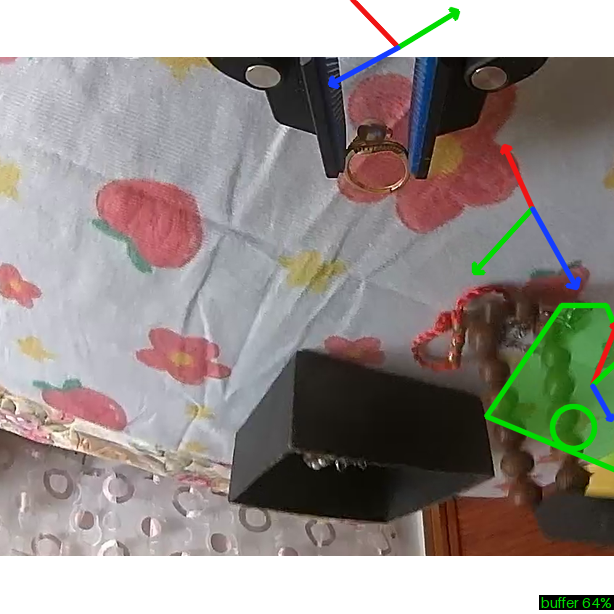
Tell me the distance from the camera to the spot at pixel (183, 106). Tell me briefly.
About 13.5 centimeters.
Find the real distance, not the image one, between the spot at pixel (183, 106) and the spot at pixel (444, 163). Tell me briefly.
About 9.2 centimeters apart.
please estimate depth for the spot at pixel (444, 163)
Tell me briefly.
I'd estimate 14.6 centimeters.
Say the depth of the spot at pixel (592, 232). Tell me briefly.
Maybe 16.2 centimeters.
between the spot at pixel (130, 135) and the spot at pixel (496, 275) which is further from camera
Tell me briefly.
Farther: the spot at pixel (496, 275)
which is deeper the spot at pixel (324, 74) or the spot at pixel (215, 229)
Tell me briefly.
That would be the spot at pixel (215, 229).
